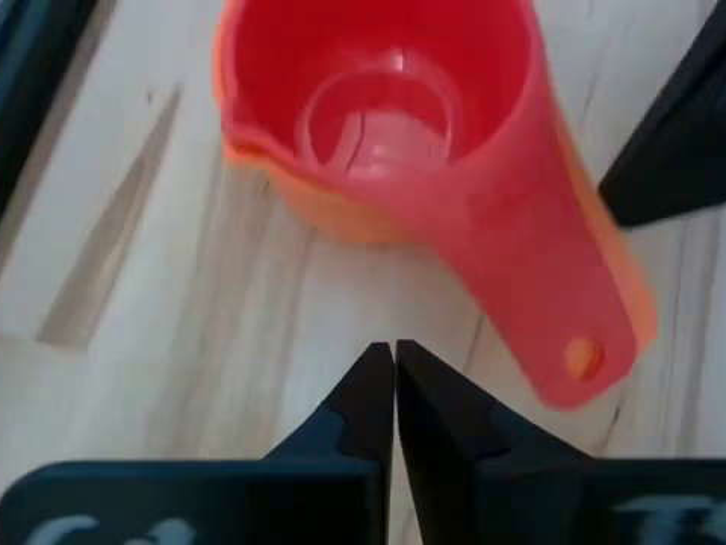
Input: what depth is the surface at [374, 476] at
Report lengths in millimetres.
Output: 36 mm
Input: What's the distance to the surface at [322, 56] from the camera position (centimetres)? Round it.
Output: 16 cm
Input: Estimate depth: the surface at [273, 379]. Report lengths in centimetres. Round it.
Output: 16 cm
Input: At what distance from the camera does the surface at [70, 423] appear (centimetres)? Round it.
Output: 16 cm
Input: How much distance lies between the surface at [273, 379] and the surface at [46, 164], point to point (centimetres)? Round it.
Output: 12 cm
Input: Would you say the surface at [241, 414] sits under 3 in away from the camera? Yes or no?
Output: no
